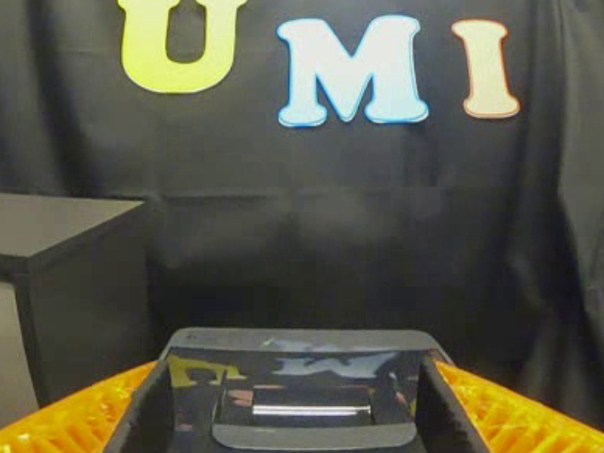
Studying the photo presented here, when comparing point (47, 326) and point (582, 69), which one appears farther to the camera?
point (582, 69)

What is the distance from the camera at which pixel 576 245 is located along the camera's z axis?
40.83 inches

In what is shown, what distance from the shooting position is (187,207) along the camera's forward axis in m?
1.164

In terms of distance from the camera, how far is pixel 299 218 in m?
1.170

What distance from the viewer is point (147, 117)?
115.1 centimetres

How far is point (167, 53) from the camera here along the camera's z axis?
3.772 ft

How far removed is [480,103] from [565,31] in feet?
1.120

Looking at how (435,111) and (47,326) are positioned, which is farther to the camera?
(435,111)

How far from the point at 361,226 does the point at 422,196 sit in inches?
6.70

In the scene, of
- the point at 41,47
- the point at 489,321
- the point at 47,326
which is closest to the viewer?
the point at 47,326

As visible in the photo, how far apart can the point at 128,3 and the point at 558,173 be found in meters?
1.176

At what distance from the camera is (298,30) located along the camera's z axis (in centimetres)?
114.4

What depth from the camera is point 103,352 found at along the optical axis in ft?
1.604

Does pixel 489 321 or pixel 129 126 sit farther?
pixel 489 321

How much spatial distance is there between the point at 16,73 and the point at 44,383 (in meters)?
1.027

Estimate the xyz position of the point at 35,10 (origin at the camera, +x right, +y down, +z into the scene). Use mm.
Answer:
(-689, -611, 1059)

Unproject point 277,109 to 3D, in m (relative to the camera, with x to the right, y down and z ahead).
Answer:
(-0.057, -0.313, 1.166)

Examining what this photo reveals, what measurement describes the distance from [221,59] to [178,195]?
390 millimetres

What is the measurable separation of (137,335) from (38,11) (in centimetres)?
101.2

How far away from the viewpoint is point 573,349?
1.105 meters

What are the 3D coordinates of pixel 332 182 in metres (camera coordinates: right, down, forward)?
(0.070, -0.115, 1.173)

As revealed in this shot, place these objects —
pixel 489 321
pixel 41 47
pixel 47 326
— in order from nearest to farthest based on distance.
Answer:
1. pixel 47 326
2. pixel 41 47
3. pixel 489 321

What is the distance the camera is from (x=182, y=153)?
1159 mm
